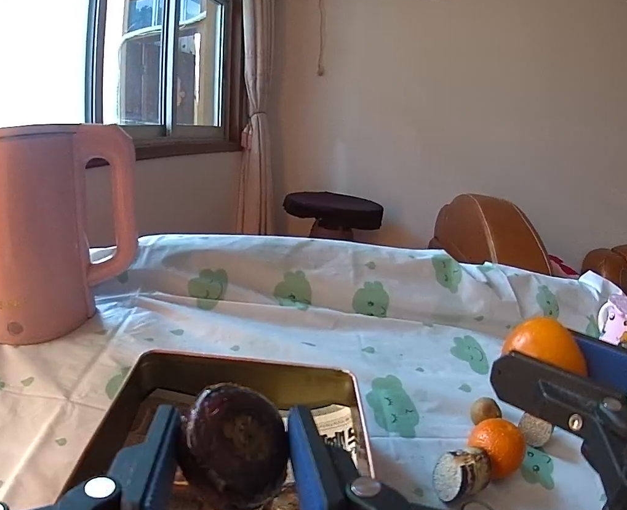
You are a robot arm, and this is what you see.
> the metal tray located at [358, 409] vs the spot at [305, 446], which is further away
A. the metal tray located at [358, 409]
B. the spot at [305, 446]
A.
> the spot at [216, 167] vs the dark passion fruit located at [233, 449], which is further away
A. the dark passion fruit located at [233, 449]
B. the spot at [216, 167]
B.
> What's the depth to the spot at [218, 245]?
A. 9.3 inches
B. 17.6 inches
B.
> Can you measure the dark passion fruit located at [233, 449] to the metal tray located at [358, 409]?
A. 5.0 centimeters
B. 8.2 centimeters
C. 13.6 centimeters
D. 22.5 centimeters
C.
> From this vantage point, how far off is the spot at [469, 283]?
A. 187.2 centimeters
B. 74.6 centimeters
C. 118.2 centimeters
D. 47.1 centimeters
D.
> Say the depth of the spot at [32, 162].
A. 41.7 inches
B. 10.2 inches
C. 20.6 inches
B.
